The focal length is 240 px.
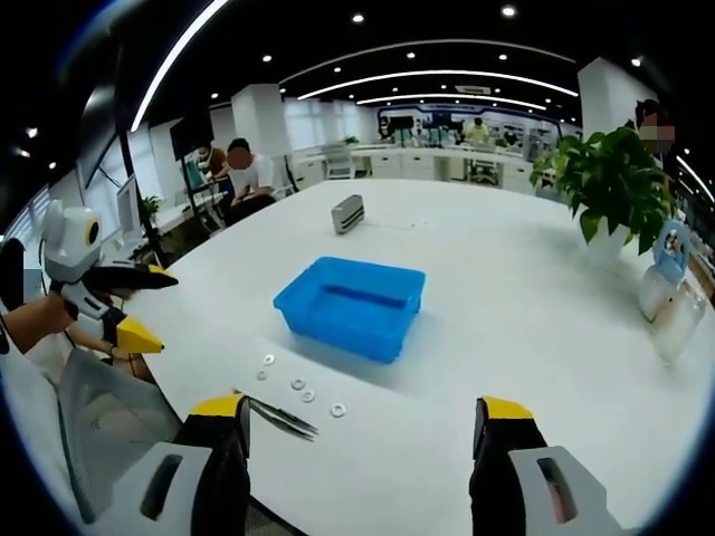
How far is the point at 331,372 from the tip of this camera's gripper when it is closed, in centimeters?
15.0

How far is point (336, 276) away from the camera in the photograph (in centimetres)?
37.2

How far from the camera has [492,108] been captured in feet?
12.10

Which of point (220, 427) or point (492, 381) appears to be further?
point (492, 381)

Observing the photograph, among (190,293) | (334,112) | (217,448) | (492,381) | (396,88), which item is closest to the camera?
(217,448)

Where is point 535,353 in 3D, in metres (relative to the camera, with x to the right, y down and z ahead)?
(0.226, 0.093, 0.234)

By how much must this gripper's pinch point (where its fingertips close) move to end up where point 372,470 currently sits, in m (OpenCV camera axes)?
(0.006, 0.111, 0.038)

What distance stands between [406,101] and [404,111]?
0.30 m

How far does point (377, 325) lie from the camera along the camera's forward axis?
0.31 m

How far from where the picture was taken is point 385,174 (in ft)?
9.43

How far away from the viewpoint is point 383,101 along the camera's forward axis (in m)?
4.87

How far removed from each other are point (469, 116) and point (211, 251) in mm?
6073

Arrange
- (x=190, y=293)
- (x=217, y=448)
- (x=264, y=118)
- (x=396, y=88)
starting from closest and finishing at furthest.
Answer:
(x=217, y=448) < (x=190, y=293) < (x=264, y=118) < (x=396, y=88)

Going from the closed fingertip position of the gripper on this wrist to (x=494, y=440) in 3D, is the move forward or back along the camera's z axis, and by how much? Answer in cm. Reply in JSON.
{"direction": "back", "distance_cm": 4.1}

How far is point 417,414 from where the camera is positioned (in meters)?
0.21

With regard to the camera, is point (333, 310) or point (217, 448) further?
point (333, 310)

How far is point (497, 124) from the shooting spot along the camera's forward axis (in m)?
3.73

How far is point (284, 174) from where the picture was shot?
2.30 m

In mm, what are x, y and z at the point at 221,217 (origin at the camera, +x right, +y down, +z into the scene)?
(-1473, -680, 2102)

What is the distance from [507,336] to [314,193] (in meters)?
0.94

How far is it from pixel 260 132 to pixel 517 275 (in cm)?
455.2

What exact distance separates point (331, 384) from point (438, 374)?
122 mm

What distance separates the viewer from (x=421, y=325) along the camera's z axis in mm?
307

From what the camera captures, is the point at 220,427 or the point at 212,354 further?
the point at 212,354

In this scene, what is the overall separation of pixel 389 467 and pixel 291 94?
6.11 m

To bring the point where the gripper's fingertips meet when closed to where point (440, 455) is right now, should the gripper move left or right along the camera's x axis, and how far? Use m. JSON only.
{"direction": "right", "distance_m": 0.070}

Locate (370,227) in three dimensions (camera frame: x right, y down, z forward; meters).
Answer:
(0.022, -0.140, 0.594)
